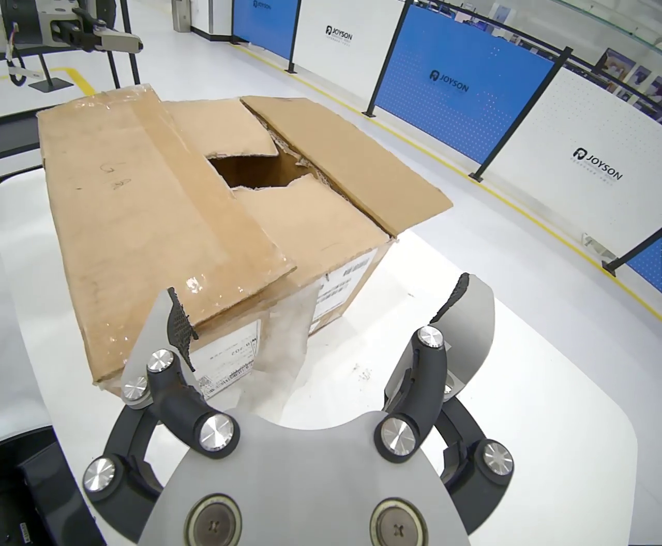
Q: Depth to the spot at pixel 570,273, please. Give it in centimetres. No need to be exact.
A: 177 centimetres
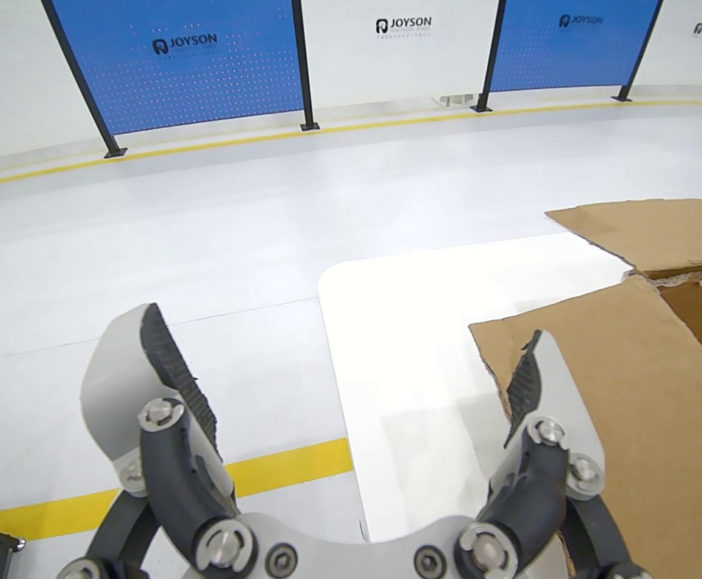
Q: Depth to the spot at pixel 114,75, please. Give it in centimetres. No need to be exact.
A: 225 centimetres
